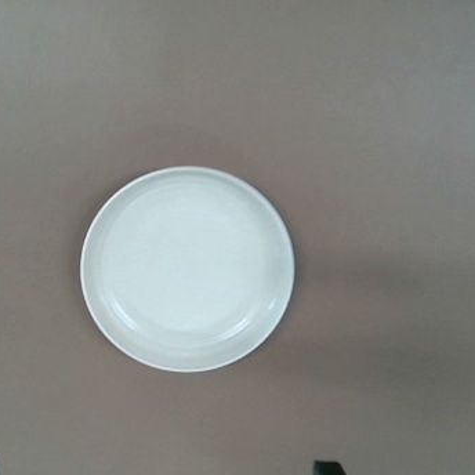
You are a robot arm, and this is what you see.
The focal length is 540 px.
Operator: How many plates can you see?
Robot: I can see one plate.
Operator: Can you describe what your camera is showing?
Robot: A round, pale plate with nothing on it sits on a plain brownish-grey surface, and a small dark object pokes in at the bottom edge of the view.
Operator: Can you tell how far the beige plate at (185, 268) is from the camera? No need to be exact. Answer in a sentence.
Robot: The depth at the beige plate at (185, 268) is 20 inches.
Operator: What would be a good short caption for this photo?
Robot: An empty white plate on a plain brownish-grey surface.
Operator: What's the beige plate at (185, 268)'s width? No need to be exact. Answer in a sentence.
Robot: Side to side, the width of the beige plate at (185, 268) is about 8 inches.
